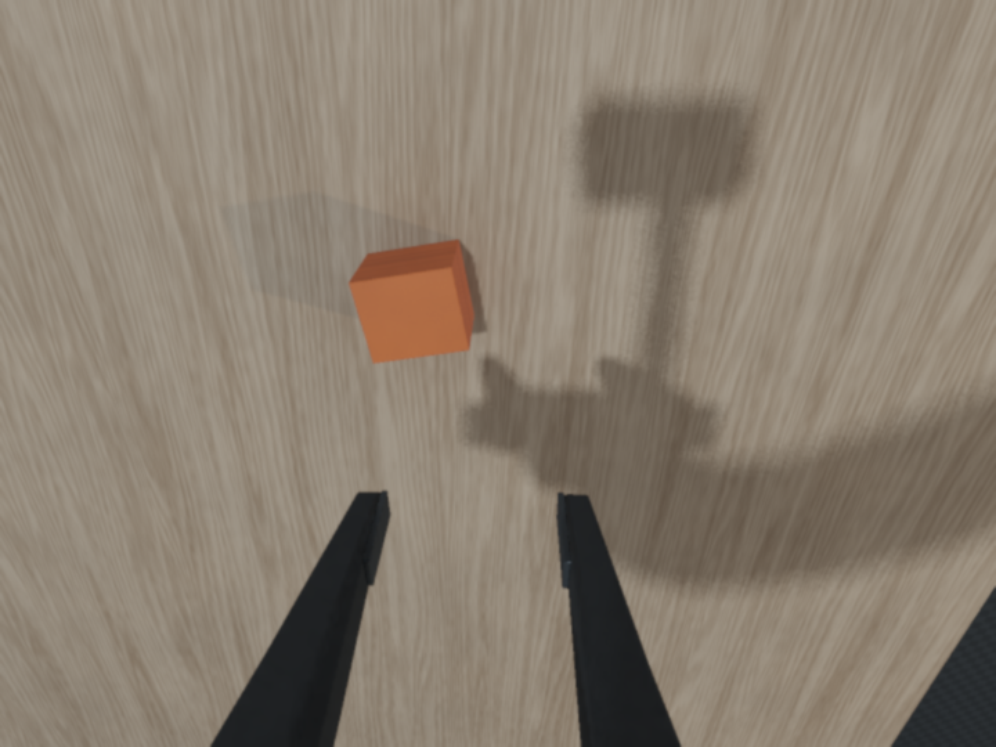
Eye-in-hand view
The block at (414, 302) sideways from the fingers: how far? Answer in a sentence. Measured left/right from the fingertips, the block at (414, 302) sits 3.0 cm left.
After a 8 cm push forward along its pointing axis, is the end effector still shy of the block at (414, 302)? yes
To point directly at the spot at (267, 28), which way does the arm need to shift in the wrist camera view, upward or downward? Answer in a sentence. Pointing the TCP at the spot at (267, 28) means moving it in the image up.
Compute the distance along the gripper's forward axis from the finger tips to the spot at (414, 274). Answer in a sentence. Counting only the direction the gripper points, the spot at (414, 274) is ahead of the jaw tips by 10.7 cm.
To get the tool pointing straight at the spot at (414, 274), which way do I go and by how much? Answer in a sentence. To face the spot at (414, 274) head-on, the hand should translate 2.9 cm left and 2.1 cm up.
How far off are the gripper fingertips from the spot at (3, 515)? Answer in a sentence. The spot at (3, 515) is located 35.7 cm from the end effector's fingertips.
